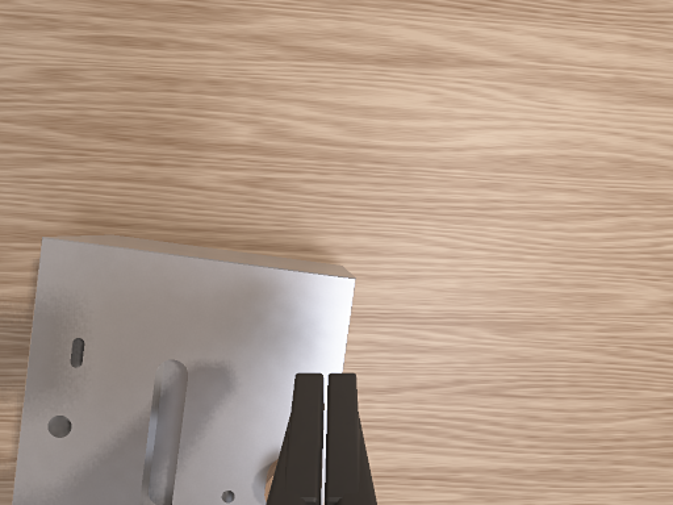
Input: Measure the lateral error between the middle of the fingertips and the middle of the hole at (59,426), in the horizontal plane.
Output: Roughly 10.9 cm
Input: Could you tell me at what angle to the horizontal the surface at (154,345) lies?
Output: Roughly 0 deg
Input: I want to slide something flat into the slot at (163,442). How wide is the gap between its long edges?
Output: Roughly 1.3 cm
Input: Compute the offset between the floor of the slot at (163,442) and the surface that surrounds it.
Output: Roughly 1.2 cm
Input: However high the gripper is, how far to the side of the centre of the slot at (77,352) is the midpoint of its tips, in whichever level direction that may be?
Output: Roughly 9.5 cm
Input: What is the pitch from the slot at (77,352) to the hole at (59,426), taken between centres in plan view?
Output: Roughly 3.0 cm
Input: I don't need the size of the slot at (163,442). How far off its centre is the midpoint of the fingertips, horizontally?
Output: Roughly 7.8 cm
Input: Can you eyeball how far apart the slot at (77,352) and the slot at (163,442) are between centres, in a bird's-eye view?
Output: Roughly 4.9 cm
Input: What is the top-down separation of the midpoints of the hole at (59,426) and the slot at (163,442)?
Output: Roughly 4.1 cm
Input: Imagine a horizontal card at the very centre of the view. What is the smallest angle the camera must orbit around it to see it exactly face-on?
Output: Roughly 5 deg
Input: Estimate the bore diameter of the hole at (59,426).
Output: Roughly 0.9 cm
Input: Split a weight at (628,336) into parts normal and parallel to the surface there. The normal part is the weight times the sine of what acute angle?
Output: Roughly 90 deg
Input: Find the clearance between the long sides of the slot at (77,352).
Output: Roughly 0.5 cm
